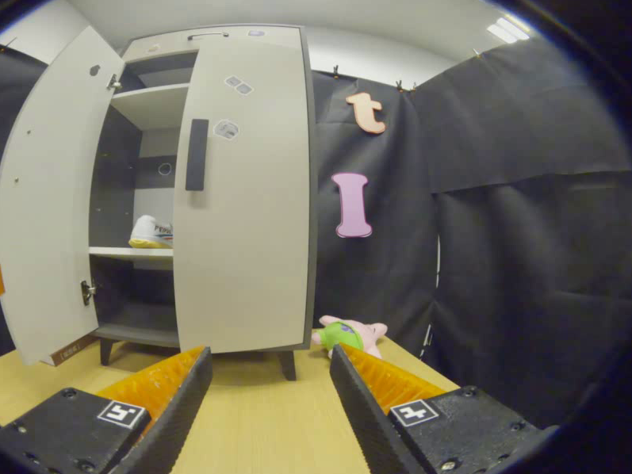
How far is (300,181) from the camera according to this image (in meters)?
0.495

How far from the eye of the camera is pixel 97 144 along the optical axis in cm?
38.2

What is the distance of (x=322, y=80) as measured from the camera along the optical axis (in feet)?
3.637

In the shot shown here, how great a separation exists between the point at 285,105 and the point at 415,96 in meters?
1.120

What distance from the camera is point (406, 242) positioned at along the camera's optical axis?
112.5 centimetres

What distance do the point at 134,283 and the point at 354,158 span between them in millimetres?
1036

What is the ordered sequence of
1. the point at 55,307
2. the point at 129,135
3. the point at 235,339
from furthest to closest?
the point at 129,135
the point at 235,339
the point at 55,307

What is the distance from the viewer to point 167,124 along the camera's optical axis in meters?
0.637

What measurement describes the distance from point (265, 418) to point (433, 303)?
42.11 inches

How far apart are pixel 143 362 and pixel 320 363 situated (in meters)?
0.457

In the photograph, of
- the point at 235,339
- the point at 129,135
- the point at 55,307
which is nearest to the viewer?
the point at 55,307

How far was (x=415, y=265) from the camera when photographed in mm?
1135

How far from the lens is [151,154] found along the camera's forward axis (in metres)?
0.652

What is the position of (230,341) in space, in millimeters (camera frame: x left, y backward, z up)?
(164, -447, -237)

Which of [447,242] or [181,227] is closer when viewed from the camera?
[181,227]

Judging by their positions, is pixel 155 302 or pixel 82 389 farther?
pixel 155 302

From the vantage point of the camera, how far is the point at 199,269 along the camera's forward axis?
16.79 inches

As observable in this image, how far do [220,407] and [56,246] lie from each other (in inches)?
18.45

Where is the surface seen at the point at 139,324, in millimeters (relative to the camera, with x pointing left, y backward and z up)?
(390, -439, -225)

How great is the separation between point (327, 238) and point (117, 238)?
0.774m

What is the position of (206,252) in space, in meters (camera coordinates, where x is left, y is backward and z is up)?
(0.198, -0.431, -0.031)

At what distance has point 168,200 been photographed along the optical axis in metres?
0.674

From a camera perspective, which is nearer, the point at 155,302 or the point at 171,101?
the point at 171,101
